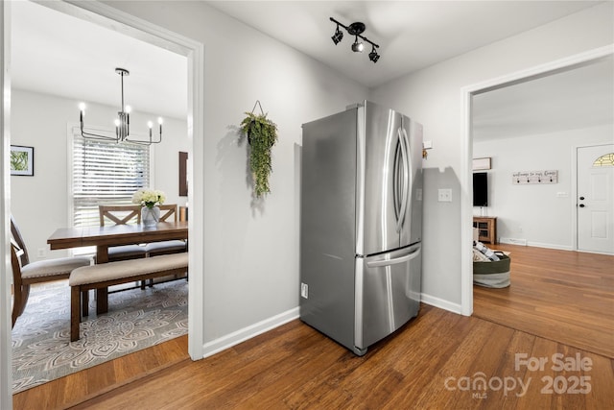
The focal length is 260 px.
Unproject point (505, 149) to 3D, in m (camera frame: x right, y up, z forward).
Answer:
(4.84, 1.36, 6.31)

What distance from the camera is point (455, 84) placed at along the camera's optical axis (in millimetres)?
2547

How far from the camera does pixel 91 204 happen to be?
396cm

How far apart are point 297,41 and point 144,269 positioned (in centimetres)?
244

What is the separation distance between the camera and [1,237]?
1144 millimetres

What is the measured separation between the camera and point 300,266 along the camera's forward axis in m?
2.45

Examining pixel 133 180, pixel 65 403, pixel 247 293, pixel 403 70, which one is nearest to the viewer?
pixel 65 403

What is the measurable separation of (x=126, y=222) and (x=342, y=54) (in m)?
3.35

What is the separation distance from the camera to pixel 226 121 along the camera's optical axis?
1942 millimetres

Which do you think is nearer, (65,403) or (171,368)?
(65,403)

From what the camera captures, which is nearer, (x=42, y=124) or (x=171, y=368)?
(x=171, y=368)

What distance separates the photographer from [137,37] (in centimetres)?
163

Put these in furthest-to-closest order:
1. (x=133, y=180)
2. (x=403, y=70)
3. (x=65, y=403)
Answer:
1. (x=133, y=180)
2. (x=403, y=70)
3. (x=65, y=403)

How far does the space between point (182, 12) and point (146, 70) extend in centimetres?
155

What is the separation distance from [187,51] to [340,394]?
2376 mm

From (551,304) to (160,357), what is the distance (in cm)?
367

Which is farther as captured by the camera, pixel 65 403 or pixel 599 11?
pixel 599 11

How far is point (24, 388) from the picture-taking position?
1.51 metres

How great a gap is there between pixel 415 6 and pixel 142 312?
351 centimetres

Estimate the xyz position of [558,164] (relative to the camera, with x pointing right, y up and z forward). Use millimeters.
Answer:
(5402, 864, 5535)

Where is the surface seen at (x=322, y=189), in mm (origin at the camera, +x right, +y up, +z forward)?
(132, 128, 2156)

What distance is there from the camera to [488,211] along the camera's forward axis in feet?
21.9

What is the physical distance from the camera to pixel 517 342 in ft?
6.59
